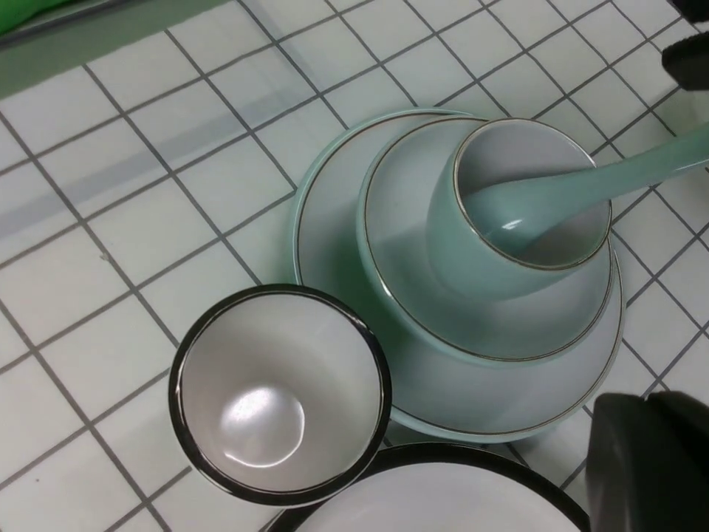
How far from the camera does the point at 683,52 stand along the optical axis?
213 mm

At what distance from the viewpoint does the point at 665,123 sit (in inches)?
17.03

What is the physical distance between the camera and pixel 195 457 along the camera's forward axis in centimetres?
21.4

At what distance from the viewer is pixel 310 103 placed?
0.37m

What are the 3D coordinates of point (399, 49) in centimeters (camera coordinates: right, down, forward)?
(2.7, -12.9, 40.0)

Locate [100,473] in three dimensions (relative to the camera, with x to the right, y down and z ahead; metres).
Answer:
(-0.102, 0.084, 0.275)

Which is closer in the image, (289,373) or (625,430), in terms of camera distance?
(625,430)

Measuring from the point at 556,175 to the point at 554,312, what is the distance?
6.7 centimetres

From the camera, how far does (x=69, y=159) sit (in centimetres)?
32.2

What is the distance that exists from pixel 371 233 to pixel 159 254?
0.329 feet

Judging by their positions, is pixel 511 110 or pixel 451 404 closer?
pixel 451 404

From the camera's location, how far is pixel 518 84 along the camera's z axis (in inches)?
16.29

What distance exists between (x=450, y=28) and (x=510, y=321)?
19.9 cm

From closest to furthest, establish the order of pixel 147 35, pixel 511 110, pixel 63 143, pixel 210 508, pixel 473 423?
pixel 210 508, pixel 473 423, pixel 63 143, pixel 147 35, pixel 511 110

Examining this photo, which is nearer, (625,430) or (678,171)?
(625,430)

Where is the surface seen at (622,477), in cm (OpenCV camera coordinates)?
(3.9, 3.0, 9.4)

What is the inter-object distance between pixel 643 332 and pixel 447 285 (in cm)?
13.0

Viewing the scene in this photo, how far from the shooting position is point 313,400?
0.28m

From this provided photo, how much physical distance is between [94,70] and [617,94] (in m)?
0.32

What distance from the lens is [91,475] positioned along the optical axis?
27.4cm

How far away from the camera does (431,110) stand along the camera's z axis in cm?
36.1

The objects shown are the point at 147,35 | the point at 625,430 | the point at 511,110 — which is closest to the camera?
the point at 625,430

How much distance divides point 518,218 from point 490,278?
0.03 metres
